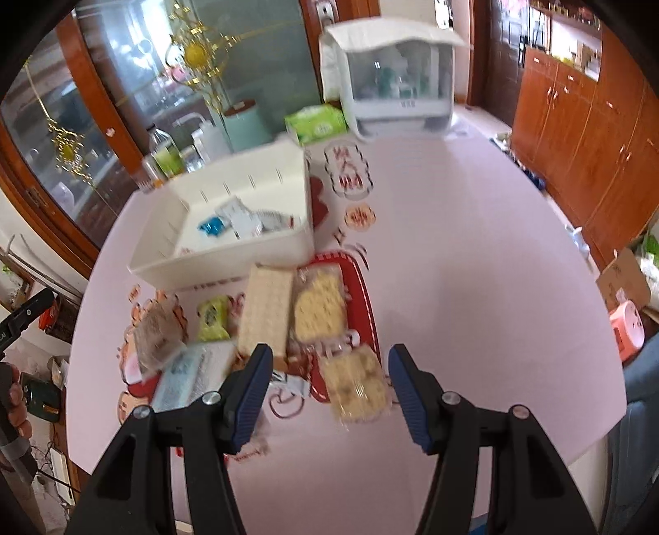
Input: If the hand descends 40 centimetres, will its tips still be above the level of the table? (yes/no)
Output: No.
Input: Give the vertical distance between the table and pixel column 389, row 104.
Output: 10.6 centimetres.
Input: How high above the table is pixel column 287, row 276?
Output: 4.1 centimetres.
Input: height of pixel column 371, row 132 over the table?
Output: 2.8 centimetres.
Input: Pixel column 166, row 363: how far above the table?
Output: 3.2 centimetres.
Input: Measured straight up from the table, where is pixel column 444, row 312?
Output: 0.0 centimetres.
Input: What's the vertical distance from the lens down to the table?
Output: 29.5 centimetres.
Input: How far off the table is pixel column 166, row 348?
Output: 4.3 centimetres.
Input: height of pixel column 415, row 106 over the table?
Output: 9.7 centimetres.
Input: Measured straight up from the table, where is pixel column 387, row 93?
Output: 12.5 centimetres.
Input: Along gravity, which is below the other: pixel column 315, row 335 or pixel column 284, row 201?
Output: Pixel column 284, row 201.
